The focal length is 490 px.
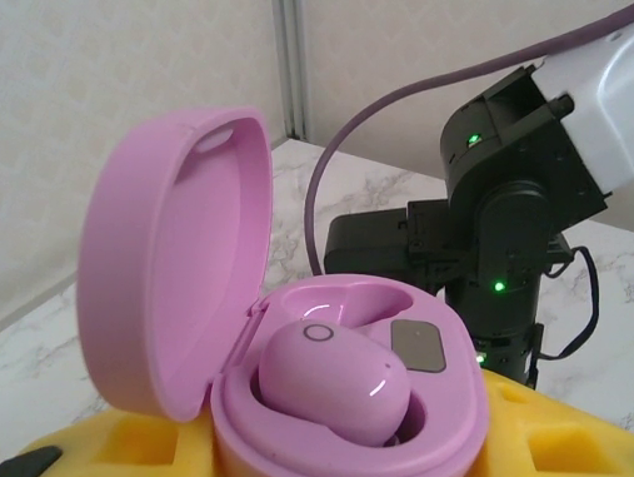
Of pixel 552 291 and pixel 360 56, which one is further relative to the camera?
pixel 360 56

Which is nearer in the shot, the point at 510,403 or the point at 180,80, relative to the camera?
the point at 510,403

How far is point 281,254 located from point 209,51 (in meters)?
0.319

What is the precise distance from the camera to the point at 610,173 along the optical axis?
20.8 cm

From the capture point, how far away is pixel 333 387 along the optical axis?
0.196 feet

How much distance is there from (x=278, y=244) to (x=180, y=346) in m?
0.560

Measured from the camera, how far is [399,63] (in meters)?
0.752

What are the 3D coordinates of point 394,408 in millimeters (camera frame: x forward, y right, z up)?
(60, 10, -21)

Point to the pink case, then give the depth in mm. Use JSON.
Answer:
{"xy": [337, 451], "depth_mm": 55}

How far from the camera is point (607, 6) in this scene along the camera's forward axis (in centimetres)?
55.8

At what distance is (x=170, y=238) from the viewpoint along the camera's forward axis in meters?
0.073

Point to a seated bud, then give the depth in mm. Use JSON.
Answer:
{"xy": [330, 383], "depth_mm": 60}

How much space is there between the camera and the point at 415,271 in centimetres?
26.6

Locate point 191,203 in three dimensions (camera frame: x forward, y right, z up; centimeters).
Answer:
(7.9, -2.0, 0.6)

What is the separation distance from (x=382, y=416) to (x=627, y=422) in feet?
1.478

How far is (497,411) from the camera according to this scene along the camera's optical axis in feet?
0.221

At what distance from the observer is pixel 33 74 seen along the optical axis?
517 mm

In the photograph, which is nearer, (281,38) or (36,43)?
(36,43)
